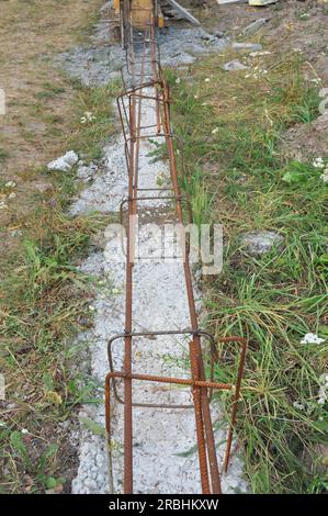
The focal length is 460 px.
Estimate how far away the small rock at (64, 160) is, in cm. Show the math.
Edges: (49, 170), (76, 153)
Real size: about 29.8 cm
Apparent size = sqrt((76 - 49)^2 + (170 - 153)^2) = 32 px
Distance from the camera = focal length * real size / apparent size = 460 * 29.8 / 32 = 428.4 cm
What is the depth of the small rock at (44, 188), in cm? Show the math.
Edges: (35, 187), (52, 187)
Real size: about 15.2 cm
Apparent size = 52 - 35 = 17 px
Distance from the camera = focal length * real size / apparent size = 460 * 15.2 / 17 = 411.3 cm
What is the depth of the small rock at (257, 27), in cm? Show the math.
Edges: (243, 34), (268, 17)
Real size: about 44.7 cm
Apparent size = sqrt((268 - 243)^2 + (34 - 17)^2) = 30 px
Distance from the camera = focal length * real size / apparent size = 460 * 44.7 / 30 = 685.4 cm
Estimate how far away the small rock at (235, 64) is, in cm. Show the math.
Edges: (223, 67), (246, 66)
Real size: about 27.9 cm
Apparent size = sqrt((246 - 223)^2 + (67 - 66)^2) = 23 px
Distance from the camera = focal length * real size / apparent size = 460 * 27.9 / 23 = 558.0 cm
